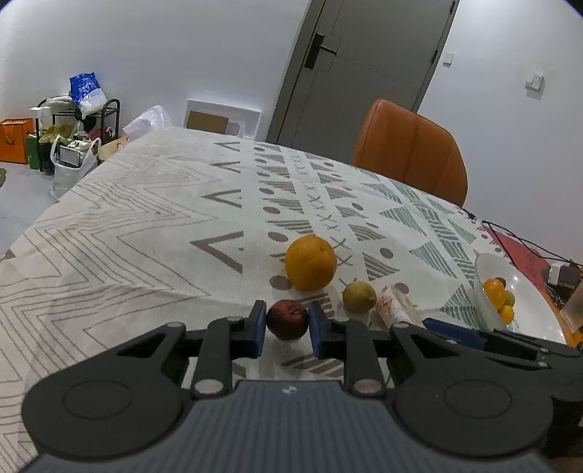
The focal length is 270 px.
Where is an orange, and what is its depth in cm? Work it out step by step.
Pixel: (310, 258)
Opposite edges: (301, 237), (319, 289)
Apparent size = √((319 − 301)² + (289 − 237)²) = 55 px
Physical size ≈ 4.1 cm
Distance from the camera = focal length × physical size ÷ apparent size = 270 × 4.1 ÷ 55 = 20.1 cm
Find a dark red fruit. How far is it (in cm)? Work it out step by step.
Pixel: (286, 321)
Opposite edges: (273, 334), (301, 306)
Apparent size = √((301 − 273)² + (334 − 306)²) = 40 px
Physical size ≈ 2.0 cm
Distance from the camera = focal length × physical size ÷ apparent size = 270 × 2.0 ÷ 40 = 13.5 cm
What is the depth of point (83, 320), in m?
0.126
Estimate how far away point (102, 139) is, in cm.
122.1
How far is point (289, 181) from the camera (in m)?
0.351
